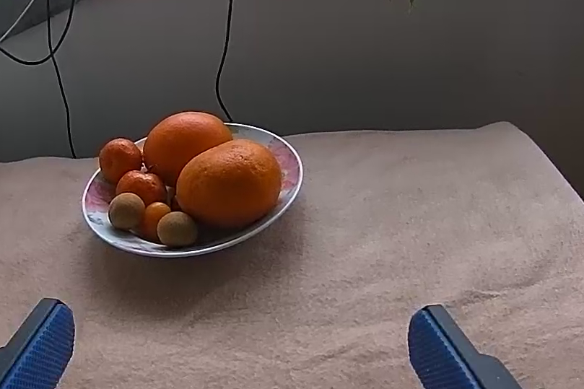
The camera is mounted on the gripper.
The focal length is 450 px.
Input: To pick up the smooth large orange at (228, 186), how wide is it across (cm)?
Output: 7.1 centimeters
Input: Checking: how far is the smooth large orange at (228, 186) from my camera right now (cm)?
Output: 28.6 centimeters
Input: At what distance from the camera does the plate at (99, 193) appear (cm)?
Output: 36.0 centimeters
